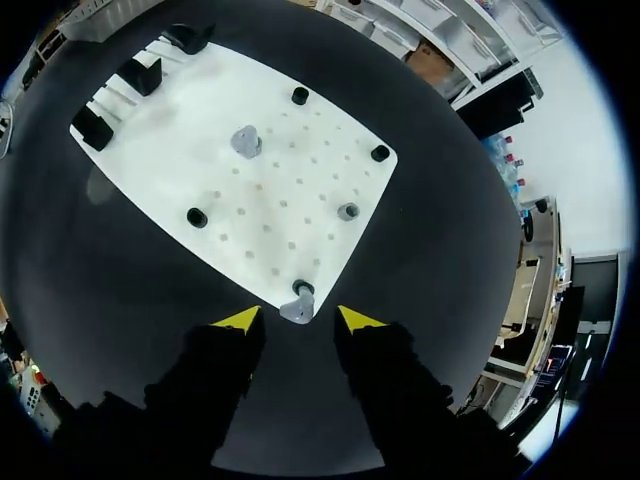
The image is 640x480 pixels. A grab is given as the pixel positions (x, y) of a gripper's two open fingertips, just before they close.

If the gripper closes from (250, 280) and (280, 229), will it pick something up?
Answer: No

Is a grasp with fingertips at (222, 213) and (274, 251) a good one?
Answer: No

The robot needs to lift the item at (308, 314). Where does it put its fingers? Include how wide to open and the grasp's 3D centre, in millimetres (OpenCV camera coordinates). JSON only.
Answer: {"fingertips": [[268, 280], [319, 310]], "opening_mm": 39, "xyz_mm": [-8, 39, 129]}

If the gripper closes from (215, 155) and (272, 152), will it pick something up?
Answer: Yes

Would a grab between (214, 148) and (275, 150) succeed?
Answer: Yes

